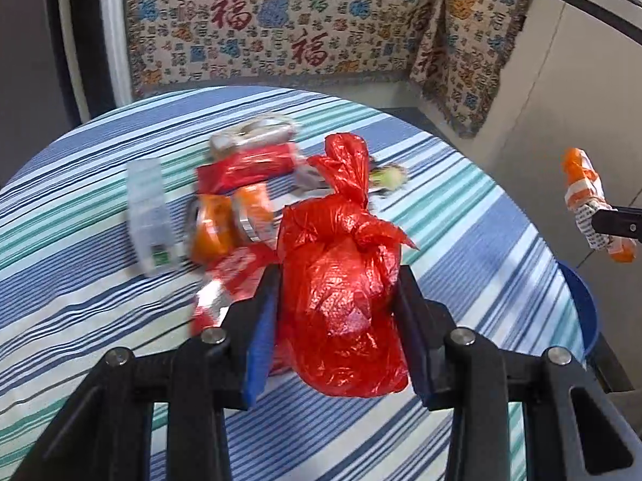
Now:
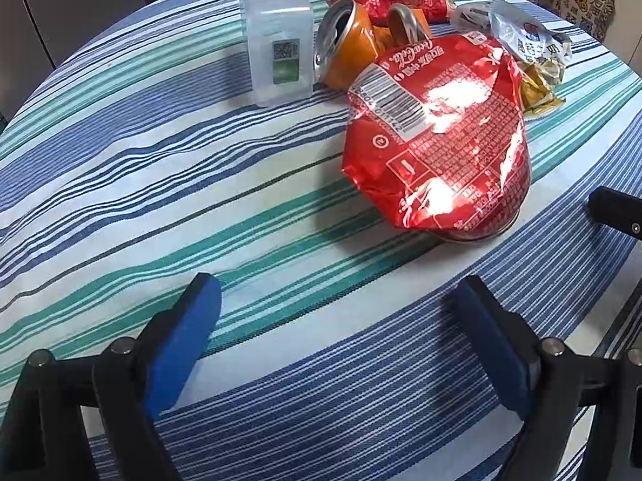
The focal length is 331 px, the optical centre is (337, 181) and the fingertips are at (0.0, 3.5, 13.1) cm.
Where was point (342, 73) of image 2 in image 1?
[197, 256]
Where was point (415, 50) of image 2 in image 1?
[236, 257]
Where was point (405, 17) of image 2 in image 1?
[237, 214]
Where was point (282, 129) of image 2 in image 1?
[164, 296]
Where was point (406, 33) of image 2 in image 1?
[237, 230]
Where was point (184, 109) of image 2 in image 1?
[100, 273]
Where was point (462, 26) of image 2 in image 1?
[302, 183]
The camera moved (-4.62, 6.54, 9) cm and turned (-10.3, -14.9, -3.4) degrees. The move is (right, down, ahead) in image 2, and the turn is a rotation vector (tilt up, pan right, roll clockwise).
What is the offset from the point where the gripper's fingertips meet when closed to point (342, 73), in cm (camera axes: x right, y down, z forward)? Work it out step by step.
Match in image 1: (197, 256)
Lens distortion: too large to triangulate
Depth ~ 17.2 cm
Right of the camera ~ 0.3 cm
Down from the camera ~ -5.9 cm
From the fingertips = (right, down, depth) - fingertips = (0.3, -5.9, 17.2) - (0.0, 3.5, 13.1) = (0.3, -9.4, 4.1) cm
If I closed now, would that point be between the fingertips? no
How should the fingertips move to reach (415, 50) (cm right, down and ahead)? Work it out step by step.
Match in image 1: (236, 257)
Lens distortion: too large to triangulate
Depth ~ 13.0 cm
Right of the camera ~ 3.3 cm
Down from the camera ~ -5.6 cm
From the fingertips = (right, down, depth) - fingertips = (3.3, -5.6, 13.0) - (0.0, 3.5, 13.1) = (3.3, -9.1, -0.1) cm
If I closed now, would that point be between the fingertips? no
